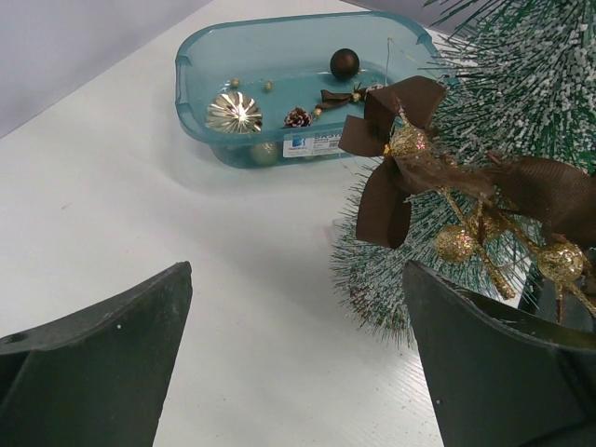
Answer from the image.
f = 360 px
Which way should the teal tray at (191, 103) slide to reach the nearer side edge of the photo, left or right? Left.
If a marble started at the teal tray at (191, 103) and rolled straight toward the right edge of the photo, would it cross the photo's centre line? Yes.
A vertical line sweeps across the photo from right to left. Which does it reach last, the gold ribbed ornament or the dark ball? The gold ribbed ornament.
Tracing a straight line with your finger from the dark ball toward the gold ribbed ornament, do you move left or right? Left.
